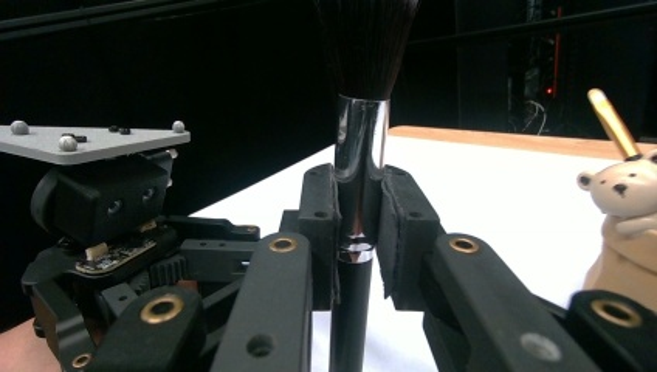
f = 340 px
* **the spot at pixel (354,289) camera distance:** 3.6 inches.
* **distance the spot at pixel (648,99) to the makeup brush at (360,117):** 63.1 inches.
* **camera range gap the spot at pixel (417,169) over the makeup brush at (360,117):** 14.0 inches.
* **line length the spot at pixel (417,169) to the spot at pixel (526,256):** 7.9 inches.
* **real distance the spot at pixel (354,289) to the spot at pixel (504,75):** 63.1 inches.
* **depth reading for the spot at pixel (588,239):** 10.1 inches.
* **the spot at pixel (409,132) distance from lens:** 24.7 inches.
* **the spot at pixel (526,256) camera depth:** 10.0 inches.
